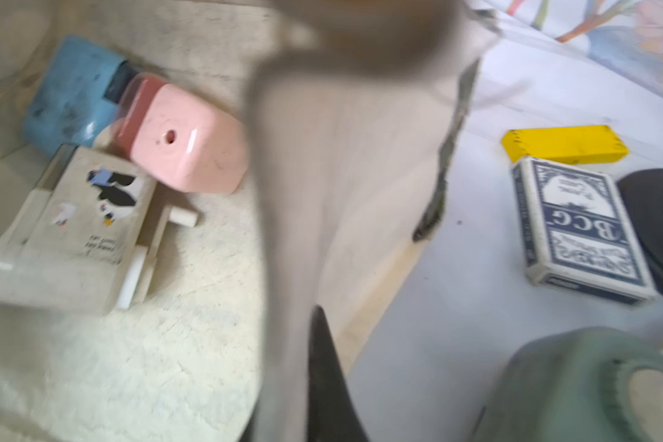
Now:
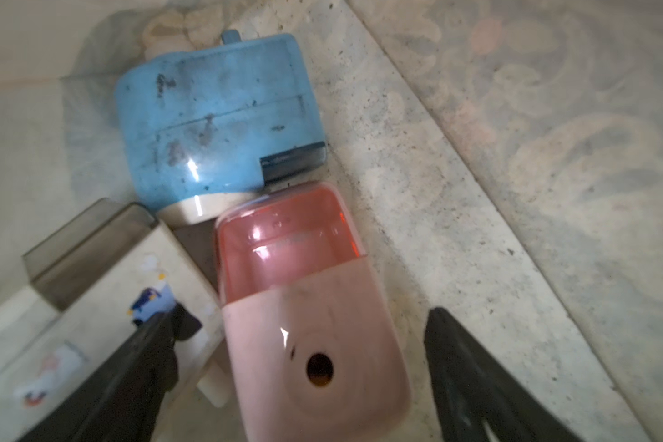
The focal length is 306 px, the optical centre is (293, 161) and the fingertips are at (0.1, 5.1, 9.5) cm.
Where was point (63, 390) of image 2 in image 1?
[73, 218]
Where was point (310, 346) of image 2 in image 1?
[163, 131]
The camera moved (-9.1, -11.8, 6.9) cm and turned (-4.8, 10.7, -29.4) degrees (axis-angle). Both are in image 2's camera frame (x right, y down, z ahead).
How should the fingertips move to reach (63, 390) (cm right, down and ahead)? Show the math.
Same point in image 1: (73, 218)
Lens distortion: small
With the camera's turn undone = (73, 218) rotated by (4.8, -10.7, 29.4) degrees = (-20, 49)
Disparity in y = 49 - 390 = -341 px
Pixels from centre = 49 - 161 = -112 px
Depth = (focal length * move down - pixels from centre * move ahead) / disparity = (306 * (-11.8) - (-112) * 6.9) / (-341) = (-3610.8 - (-772.8)) / (-341) = -2838 / (-341) = 8.3 cm
Right of the camera: about -6.3 cm
Down from the camera: about 5.8 cm
From the fingertips = (right, down, depth) - fingertips = (-6.3, 5.8, 8.3) - (0.1, 5.1, 9.5) = (-6.4, 0.7, -1.2) cm
Between the fingers? no
